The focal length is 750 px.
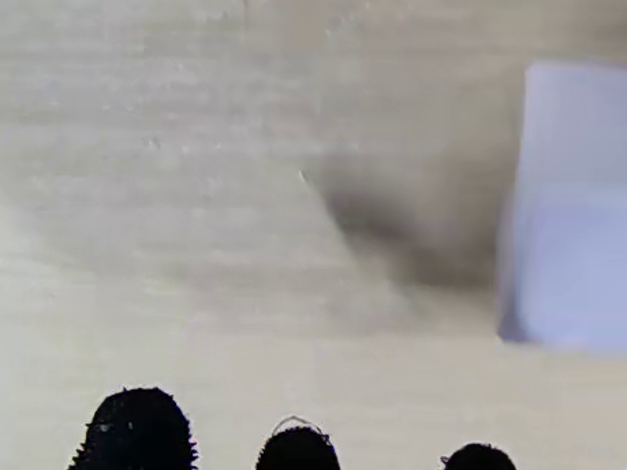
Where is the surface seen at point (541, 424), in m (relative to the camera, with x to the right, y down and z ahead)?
(0.088, 0.074, 0.279)

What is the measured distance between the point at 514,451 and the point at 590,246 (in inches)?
8.20

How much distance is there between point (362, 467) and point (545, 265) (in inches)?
9.90

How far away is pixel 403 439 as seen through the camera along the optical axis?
12.43 inches

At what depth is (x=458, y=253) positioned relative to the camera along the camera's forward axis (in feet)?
0.612

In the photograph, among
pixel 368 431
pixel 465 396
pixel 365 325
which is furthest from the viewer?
pixel 368 431

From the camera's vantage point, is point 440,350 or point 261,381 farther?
point 261,381

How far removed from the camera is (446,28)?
0.127 m

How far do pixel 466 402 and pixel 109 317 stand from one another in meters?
0.123

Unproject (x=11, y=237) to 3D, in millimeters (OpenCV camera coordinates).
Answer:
(-76, 1, 219)

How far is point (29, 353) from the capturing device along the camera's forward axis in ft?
0.952

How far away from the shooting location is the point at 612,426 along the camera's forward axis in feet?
0.889

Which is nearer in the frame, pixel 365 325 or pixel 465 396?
pixel 365 325

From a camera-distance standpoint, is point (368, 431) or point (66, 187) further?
point (368, 431)

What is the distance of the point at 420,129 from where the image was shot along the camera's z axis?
0.150m

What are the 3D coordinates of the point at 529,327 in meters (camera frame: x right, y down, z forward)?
(0.044, 0.019, 0.147)

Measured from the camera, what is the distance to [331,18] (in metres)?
0.131

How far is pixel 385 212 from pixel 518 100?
0.049 m

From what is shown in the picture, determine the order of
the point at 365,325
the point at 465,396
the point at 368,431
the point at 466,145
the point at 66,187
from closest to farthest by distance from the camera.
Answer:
the point at 466,145 → the point at 66,187 → the point at 365,325 → the point at 465,396 → the point at 368,431

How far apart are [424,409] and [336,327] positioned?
0.231 feet

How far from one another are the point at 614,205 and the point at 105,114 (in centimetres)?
10.5

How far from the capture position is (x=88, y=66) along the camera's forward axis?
6.11 inches

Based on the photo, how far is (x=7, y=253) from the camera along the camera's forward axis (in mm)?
227
